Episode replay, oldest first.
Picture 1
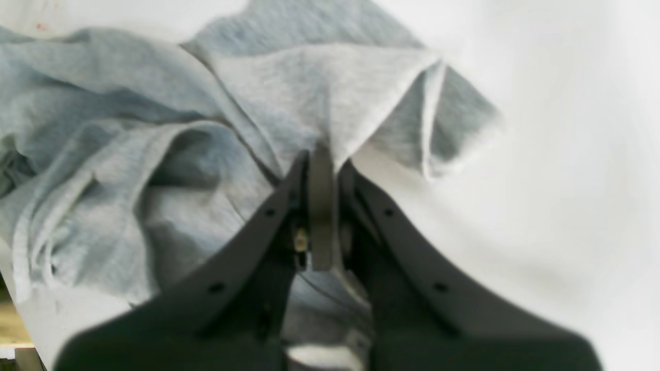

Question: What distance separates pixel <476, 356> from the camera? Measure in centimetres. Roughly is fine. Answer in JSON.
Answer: {"answer_cm": 4}

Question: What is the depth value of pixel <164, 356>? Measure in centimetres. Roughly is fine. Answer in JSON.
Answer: {"answer_cm": 4}

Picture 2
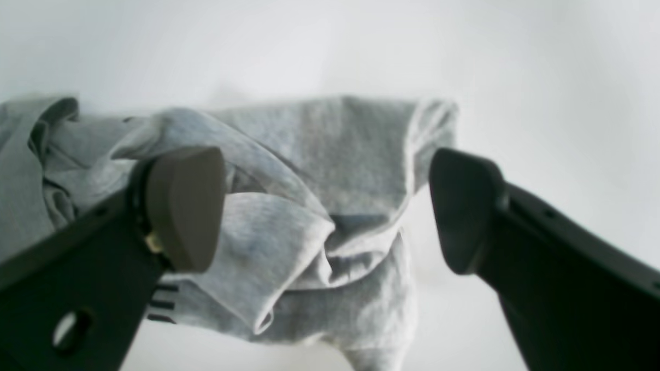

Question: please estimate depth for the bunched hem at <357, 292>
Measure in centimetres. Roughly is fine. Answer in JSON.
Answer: {"answer_cm": 21}

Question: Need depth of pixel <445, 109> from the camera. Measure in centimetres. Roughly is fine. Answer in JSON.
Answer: {"answer_cm": 20}

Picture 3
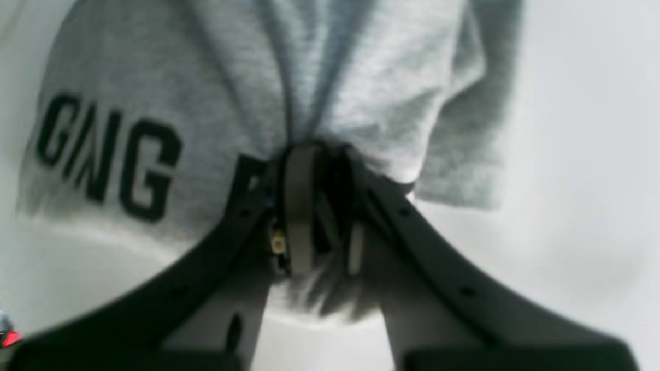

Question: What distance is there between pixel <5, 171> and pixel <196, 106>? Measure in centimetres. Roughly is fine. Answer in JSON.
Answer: {"answer_cm": 15}

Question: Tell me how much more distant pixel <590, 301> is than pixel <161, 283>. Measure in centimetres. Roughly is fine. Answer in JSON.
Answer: {"answer_cm": 6}

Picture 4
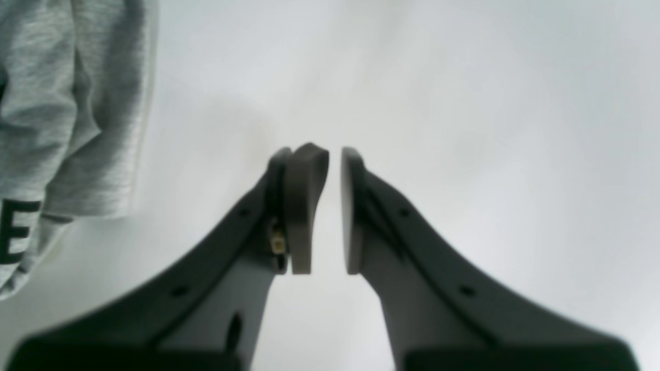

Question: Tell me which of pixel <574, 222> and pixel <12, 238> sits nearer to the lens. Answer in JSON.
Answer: {"answer": "pixel <12, 238>"}

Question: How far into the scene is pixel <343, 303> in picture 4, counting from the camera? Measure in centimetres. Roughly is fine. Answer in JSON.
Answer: {"answer_cm": 23}

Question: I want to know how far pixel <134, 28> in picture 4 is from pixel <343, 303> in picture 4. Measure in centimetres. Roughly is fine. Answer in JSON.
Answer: {"answer_cm": 25}

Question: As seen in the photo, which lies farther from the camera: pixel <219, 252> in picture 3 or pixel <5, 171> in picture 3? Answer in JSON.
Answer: {"answer": "pixel <5, 171> in picture 3"}

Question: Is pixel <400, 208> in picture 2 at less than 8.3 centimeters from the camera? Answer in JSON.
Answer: {"answer": false}

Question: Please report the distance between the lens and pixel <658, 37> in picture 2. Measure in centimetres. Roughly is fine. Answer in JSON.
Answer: {"answer_cm": 17}

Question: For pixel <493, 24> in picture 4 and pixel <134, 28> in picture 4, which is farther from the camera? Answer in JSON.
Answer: {"answer": "pixel <493, 24> in picture 4"}

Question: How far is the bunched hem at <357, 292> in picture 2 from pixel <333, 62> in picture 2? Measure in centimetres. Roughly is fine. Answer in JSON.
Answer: {"answer_cm": 17}

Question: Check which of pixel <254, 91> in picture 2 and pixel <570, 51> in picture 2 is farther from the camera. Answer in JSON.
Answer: {"answer": "pixel <254, 91> in picture 2"}

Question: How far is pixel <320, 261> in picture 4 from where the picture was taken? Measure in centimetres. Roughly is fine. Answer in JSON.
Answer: {"answer_cm": 23}

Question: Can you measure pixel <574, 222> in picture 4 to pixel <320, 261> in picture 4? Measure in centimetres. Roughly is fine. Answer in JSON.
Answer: {"answer_cm": 21}

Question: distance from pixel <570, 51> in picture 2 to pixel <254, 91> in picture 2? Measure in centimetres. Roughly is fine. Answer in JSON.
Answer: {"answer_cm": 22}

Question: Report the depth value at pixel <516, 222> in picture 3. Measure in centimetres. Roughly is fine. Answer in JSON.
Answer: {"answer_cm": 13}

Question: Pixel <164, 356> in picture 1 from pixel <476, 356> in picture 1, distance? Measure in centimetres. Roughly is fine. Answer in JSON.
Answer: {"answer_cm": 4}

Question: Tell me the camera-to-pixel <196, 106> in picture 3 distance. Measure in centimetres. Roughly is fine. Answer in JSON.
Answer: {"answer_cm": 12}

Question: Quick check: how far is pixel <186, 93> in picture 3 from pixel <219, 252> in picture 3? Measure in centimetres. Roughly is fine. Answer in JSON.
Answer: {"answer_cm": 8}

